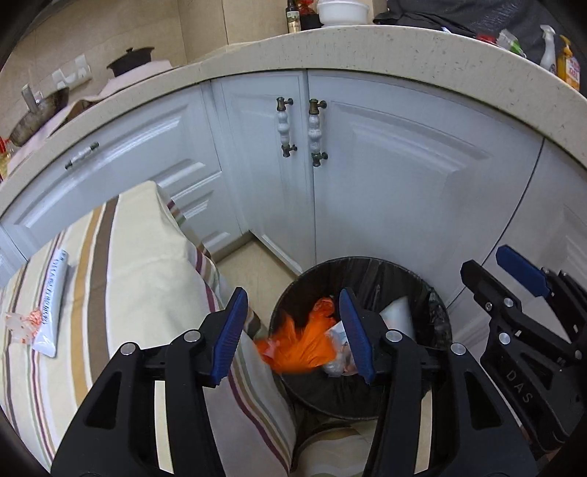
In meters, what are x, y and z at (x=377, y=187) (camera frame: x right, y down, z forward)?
(0.127, -0.076, 0.325)

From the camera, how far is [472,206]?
0.212 meters

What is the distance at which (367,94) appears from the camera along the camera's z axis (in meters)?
0.243

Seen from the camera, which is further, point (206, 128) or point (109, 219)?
point (206, 128)

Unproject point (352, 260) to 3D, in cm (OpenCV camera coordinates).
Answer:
(10.2, 4.1, 38.7)

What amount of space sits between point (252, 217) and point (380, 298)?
59.0cm

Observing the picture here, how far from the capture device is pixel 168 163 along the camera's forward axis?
0.581 meters

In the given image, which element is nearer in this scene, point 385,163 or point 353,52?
point 353,52

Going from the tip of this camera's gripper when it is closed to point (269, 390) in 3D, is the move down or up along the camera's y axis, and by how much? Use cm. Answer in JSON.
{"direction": "down", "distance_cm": 14.1}

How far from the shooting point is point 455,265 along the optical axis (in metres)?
0.273

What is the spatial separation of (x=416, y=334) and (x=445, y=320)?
68mm

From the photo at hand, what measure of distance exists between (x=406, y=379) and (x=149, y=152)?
70.5 centimetres

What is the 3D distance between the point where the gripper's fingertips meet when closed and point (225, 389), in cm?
9.7

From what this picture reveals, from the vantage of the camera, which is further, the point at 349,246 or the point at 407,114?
the point at 349,246

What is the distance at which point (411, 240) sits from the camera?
0.323 metres

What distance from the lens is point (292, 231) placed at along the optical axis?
635 mm

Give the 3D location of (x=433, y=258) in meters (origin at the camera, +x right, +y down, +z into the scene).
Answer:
(0.215, 0.033, 0.302)

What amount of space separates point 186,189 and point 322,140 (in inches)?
20.11

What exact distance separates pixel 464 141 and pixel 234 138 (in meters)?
0.581

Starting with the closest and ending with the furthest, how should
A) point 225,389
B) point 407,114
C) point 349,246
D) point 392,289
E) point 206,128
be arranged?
point 225,389
point 407,114
point 392,289
point 349,246
point 206,128

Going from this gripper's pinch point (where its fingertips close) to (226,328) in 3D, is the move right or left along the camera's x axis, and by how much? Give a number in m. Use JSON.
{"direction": "left", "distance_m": 0.027}

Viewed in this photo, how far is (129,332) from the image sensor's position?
131 mm

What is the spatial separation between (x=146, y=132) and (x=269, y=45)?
0.426 metres

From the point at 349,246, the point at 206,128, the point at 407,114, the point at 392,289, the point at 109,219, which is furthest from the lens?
the point at 206,128

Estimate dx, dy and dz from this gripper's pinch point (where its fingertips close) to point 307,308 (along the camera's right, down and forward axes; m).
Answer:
(0.024, 0.095, 0.269)

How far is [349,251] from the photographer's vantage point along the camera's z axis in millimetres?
473

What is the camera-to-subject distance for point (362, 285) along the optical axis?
0.388 metres
